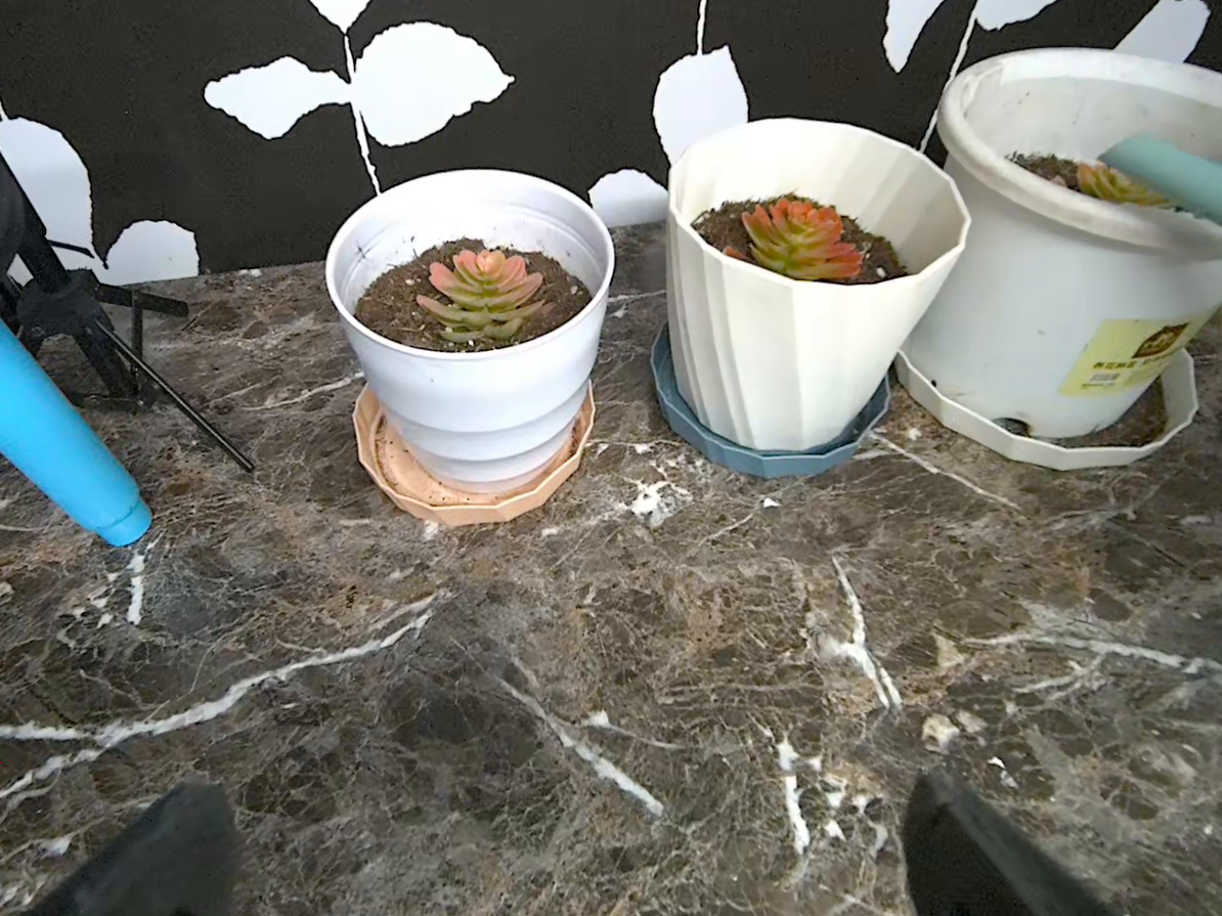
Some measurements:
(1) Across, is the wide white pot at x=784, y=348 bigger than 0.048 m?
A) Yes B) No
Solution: A
